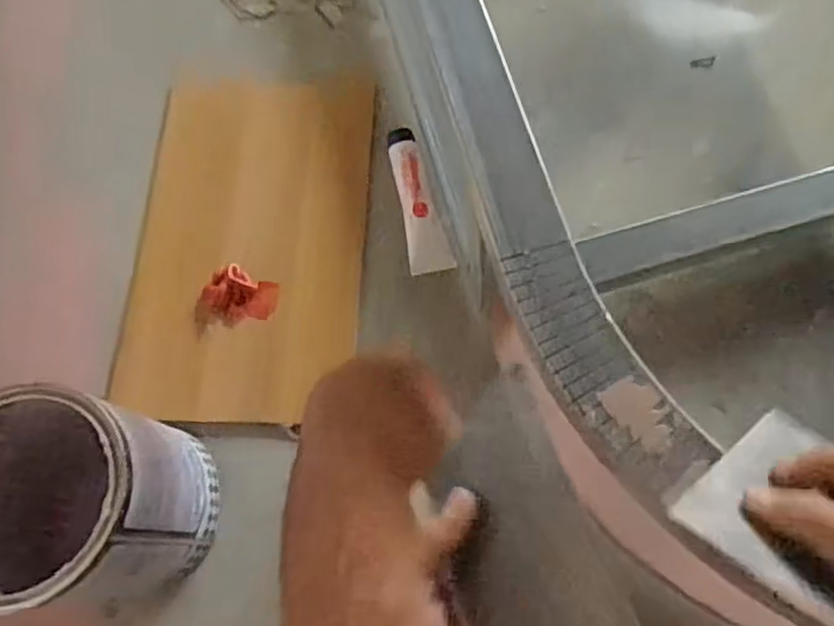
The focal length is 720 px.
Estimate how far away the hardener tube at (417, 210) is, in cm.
81.2
